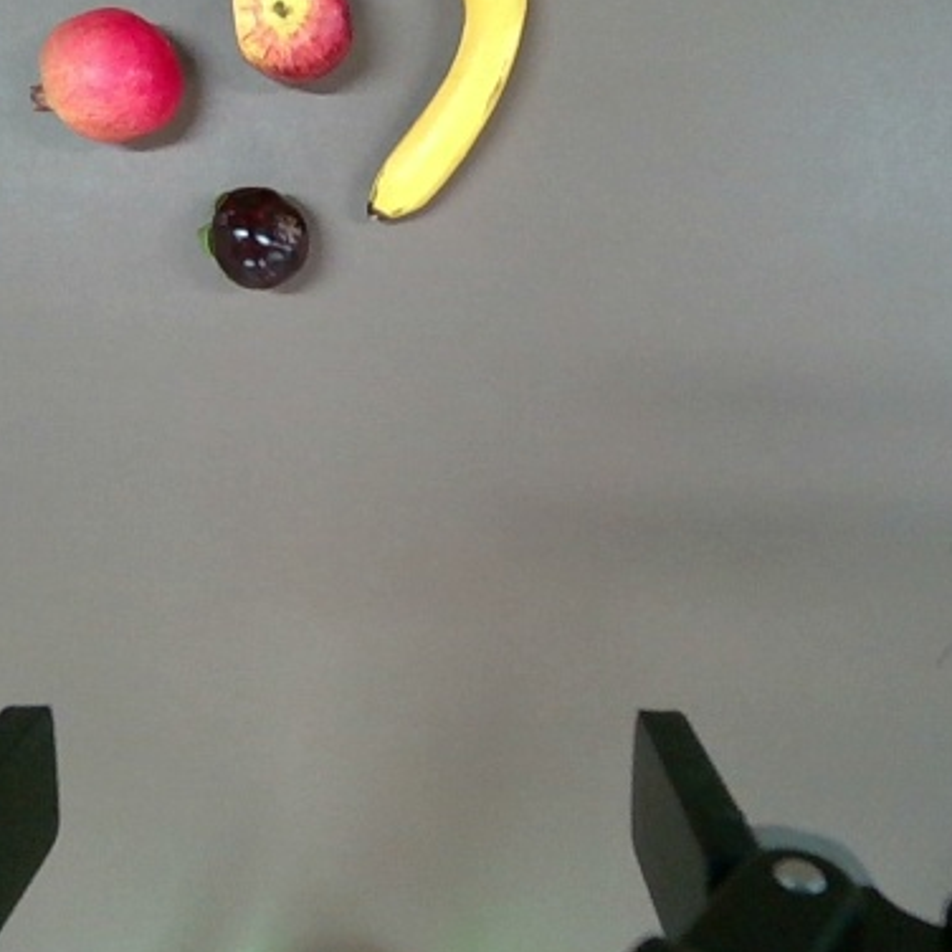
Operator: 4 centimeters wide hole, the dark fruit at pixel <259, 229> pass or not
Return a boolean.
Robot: false
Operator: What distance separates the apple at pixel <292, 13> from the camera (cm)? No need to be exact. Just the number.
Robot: 54
